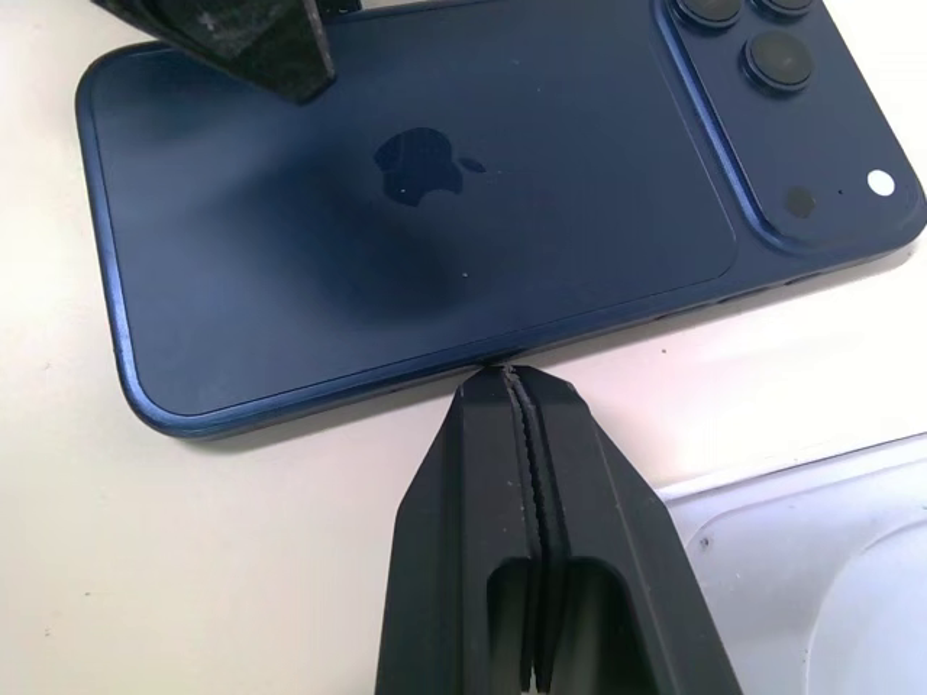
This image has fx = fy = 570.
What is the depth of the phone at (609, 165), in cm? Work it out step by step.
True size ≈ 16.2 cm
Endpoints: (100, 253), (884, 119)
Size in the image = √((884 - 100)² + (253 - 119)²) = 795 px
Distance = focal length · true size / size in the image = 570 · 16.2 / 795 = 11.6 cm
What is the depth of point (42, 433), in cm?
9.6
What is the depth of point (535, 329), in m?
0.10
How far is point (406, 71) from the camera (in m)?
0.11
